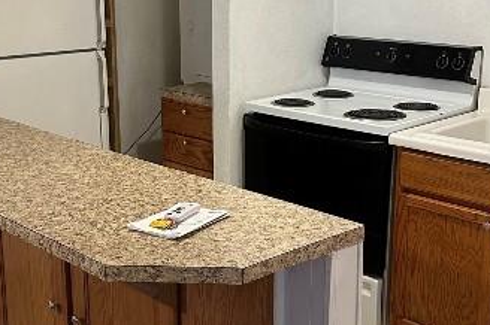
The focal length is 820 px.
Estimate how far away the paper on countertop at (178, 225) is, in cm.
185.6
